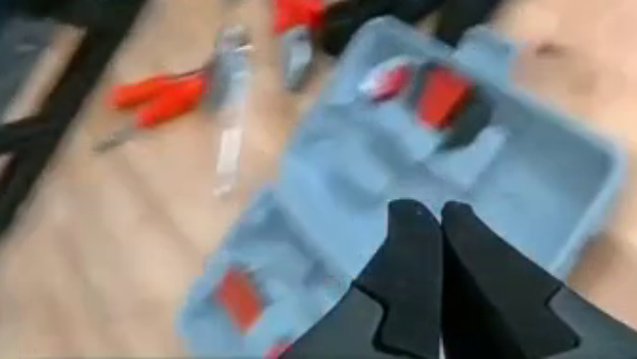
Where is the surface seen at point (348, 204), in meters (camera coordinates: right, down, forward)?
(0.020, 0.015, 0.385)

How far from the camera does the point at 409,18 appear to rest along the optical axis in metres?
0.398

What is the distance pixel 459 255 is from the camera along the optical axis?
3.26 inches

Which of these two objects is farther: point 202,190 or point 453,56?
point 202,190

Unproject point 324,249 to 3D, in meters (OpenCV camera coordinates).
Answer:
(0.004, 0.041, 0.372)

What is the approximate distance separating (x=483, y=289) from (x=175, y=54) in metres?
0.575

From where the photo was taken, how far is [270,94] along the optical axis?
1.608 ft

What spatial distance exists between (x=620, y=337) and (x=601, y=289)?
0.789 feet

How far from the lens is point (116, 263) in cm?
56.1

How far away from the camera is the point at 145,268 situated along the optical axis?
529mm

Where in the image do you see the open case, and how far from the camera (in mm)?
[404, 217], 98 mm

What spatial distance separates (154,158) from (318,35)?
0.686 feet

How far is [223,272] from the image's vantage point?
0.433 metres

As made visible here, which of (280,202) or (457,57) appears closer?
(457,57)

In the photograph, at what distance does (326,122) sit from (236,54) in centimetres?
15.3

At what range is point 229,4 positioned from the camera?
57.5cm

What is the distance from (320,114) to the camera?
1.361 ft

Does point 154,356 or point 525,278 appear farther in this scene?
point 154,356
